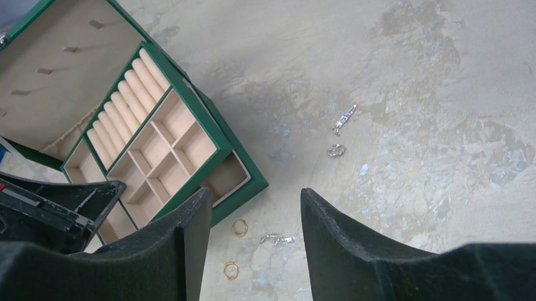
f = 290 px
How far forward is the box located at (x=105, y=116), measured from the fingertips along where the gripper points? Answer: 18.0 centimetres in the pointing direction.
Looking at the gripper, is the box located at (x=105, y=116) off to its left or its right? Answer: From what I can see, left.
